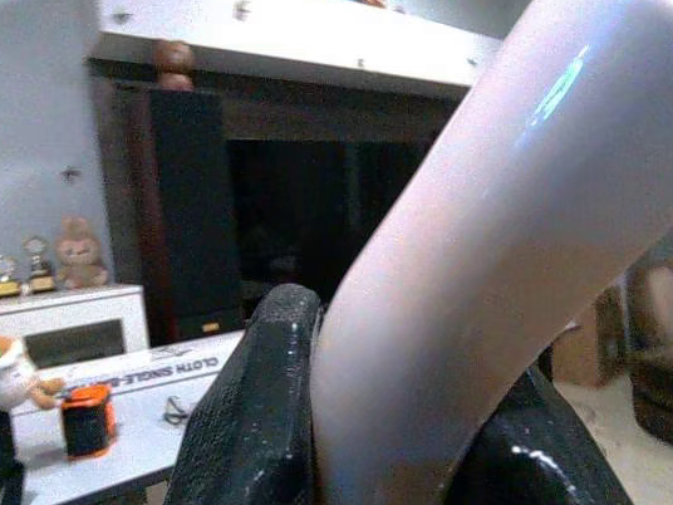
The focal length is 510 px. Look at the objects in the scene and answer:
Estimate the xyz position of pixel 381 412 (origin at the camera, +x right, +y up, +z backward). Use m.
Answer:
(0.005, -0.019, -0.059)

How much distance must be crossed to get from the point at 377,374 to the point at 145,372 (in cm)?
100.0

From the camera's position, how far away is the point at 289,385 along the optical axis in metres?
0.06

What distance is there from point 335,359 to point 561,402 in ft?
0.10

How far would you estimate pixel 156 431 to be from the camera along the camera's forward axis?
759mm

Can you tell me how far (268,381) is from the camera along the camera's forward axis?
6.1cm

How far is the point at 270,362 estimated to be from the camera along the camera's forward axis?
64mm

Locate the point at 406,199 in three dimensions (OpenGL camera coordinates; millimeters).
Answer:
(9, 7, -64)

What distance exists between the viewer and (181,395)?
0.89 metres

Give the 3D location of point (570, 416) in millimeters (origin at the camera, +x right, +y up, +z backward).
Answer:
(28, -20, -62)

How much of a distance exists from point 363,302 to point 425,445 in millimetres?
18

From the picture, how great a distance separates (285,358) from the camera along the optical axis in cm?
6.5

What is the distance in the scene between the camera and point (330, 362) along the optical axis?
63 millimetres

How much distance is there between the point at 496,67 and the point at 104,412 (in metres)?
0.78

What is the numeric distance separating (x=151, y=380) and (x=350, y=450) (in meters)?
0.98

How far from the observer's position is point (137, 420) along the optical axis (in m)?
0.80

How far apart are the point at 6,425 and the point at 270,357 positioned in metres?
0.69

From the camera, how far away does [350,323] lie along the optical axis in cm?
6.3
